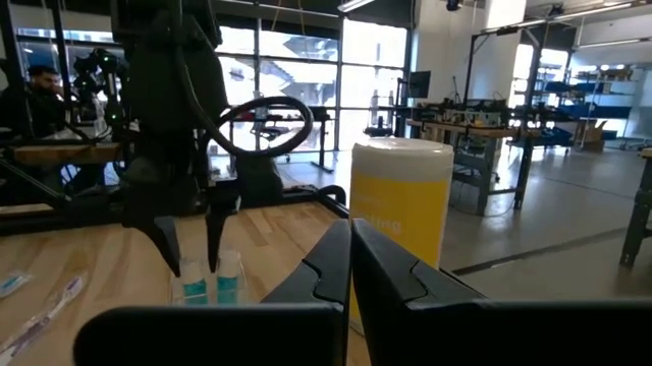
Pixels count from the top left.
[request] To center the toothbrush seen at 25,339 on the gripper's axis, what sideways and vertical motion is required? Reply in plain English.
[reply] Roughly 32.4 centimetres to the left and 22.3 centimetres down.
[request] How far in front of the end effector tip, along its axis, is the toothbrush seen at 25,339? Reply in plain English.
[reply] Looks like 17.0 centimetres.
